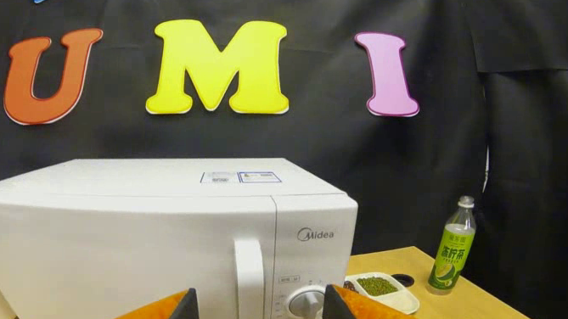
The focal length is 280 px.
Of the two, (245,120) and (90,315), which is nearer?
(90,315)

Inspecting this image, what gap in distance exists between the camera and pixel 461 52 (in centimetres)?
72.0

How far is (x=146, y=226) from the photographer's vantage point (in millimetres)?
176

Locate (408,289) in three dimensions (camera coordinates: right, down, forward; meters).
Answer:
(0.237, 0.267, 0.410)

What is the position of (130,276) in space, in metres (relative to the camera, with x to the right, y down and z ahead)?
(-0.125, 0.108, 0.177)

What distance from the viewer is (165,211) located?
0.179 m

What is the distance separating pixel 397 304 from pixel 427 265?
0.665 ft

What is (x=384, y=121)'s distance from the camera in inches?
26.57

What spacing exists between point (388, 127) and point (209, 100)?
457 mm

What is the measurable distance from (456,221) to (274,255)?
1.105 feet

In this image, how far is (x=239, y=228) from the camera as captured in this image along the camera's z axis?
0.196 metres

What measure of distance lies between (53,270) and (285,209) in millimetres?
224

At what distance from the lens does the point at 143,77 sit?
21.62 inches

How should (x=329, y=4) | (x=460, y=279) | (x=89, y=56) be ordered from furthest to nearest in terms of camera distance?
(x=329, y=4), (x=89, y=56), (x=460, y=279)

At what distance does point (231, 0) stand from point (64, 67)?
0.475 meters

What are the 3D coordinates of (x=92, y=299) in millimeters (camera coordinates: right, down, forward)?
(-174, 145, 171)

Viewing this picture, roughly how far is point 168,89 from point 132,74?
0.341 feet

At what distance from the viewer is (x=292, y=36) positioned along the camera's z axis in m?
0.635

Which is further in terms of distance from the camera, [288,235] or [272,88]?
[272,88]

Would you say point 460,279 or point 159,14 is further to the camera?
point 159,14

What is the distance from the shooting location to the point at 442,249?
0.382 meters

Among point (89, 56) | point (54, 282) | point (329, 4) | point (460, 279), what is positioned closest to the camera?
point (54, 282)

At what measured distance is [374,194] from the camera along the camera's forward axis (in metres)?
0.680
